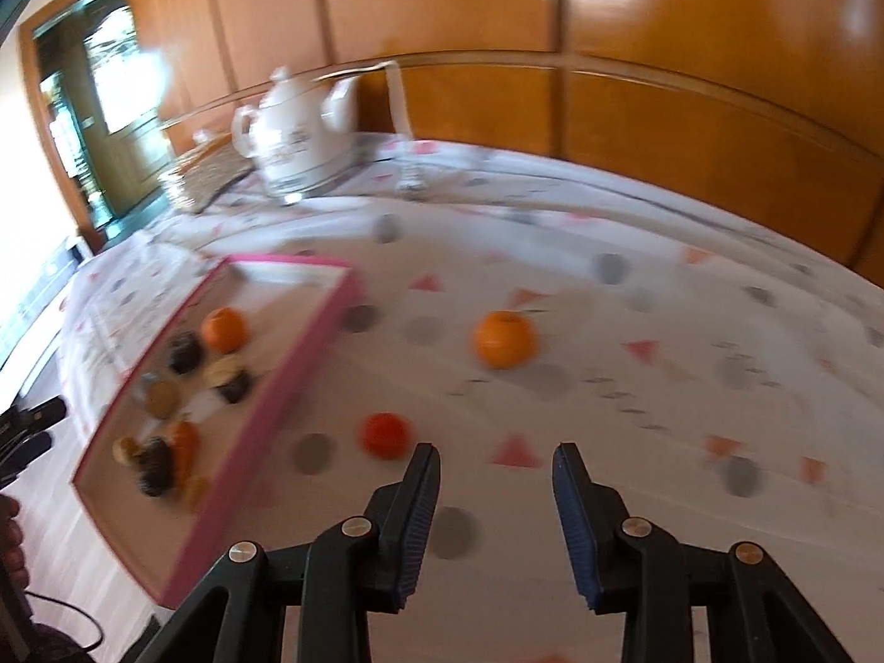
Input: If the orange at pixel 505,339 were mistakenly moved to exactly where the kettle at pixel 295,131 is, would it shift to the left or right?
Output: left
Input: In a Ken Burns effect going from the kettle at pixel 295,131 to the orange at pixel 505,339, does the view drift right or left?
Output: right
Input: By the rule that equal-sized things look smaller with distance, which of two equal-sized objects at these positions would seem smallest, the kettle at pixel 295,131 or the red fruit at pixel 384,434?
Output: the kettle
